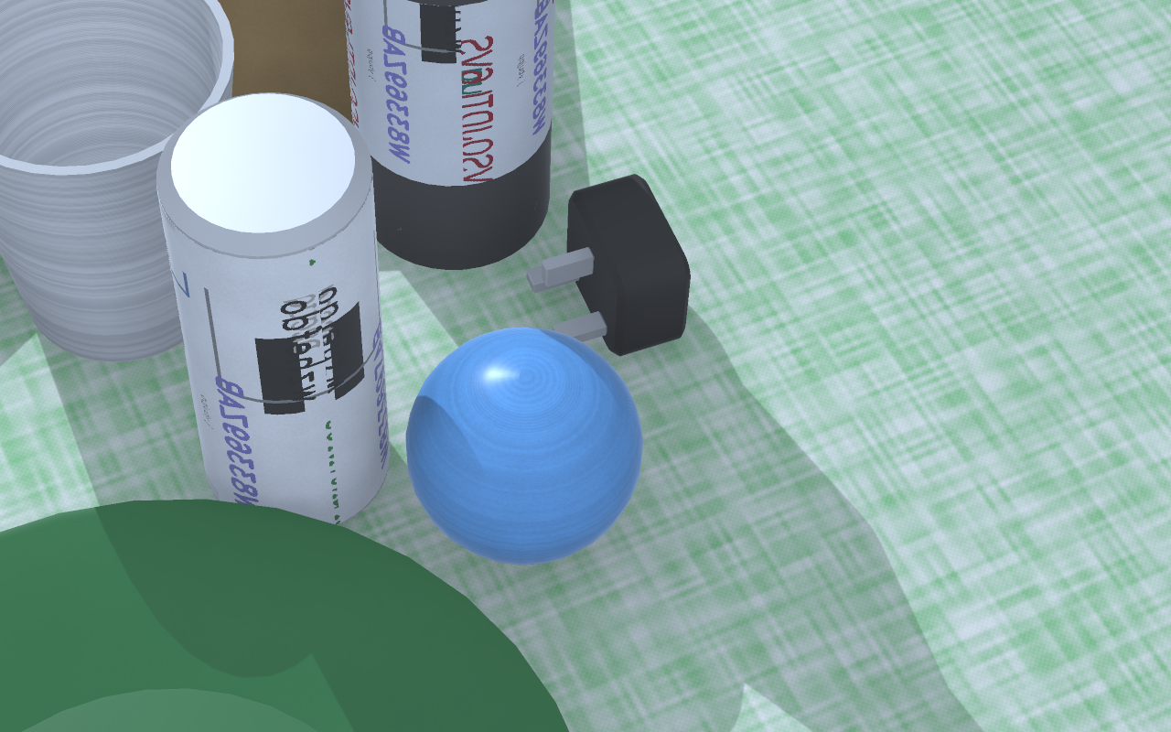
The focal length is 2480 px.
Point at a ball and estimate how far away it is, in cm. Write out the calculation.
Pixel: (524, 446)
Edges: (440, 362), (608, 530)
Apparent span = sqrt((608 - 440)^2 + (530 - 362)^2) = 238 px
Actual span: about 6.4 cm
Depth = focal length * actual span / apparent span = 2480 * 6.4 / 238 = 66.7 cm
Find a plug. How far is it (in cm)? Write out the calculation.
Pixel: (620, 268)
Edges: (571, 197), (646, 348)
Apparent span = sqrt((646 - 571)^2 + (348 - 197)^2) = 169 px
Actual span: about 5.0 cm
Depth = focal length * actual span / apparent span = 2480 * 5.0 / 169 = 73.4 cm
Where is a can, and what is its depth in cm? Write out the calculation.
Pixel: (279, 302)
Edges: (178, 316), (380, 303)
Apparent span = sqrt((380 - 178)^2 + (316 - 303)^2) = 202 px
Actual span: about 5.2 cm
Depth = focal length * actual span / apparent span = 2480 * 5.2 / 202 = 63.8 cm
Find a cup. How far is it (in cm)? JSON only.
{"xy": [91, 113], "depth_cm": 73.7}
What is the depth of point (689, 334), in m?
0.749
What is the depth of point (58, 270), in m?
0.692
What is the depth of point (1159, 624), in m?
0.694
